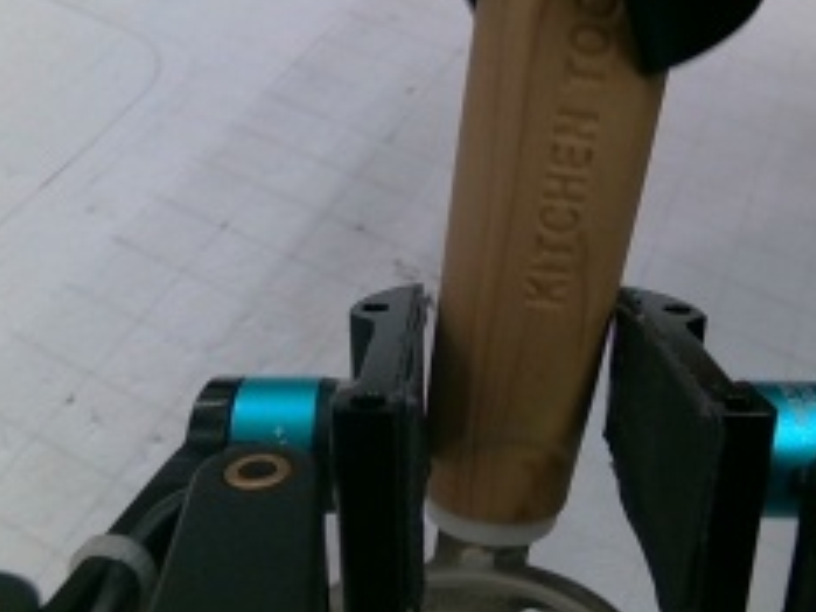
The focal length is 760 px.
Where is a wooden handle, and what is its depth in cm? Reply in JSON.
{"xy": [562, 96], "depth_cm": 7.8}
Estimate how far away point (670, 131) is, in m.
0.276
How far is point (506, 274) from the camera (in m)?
0.085
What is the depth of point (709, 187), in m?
0.261
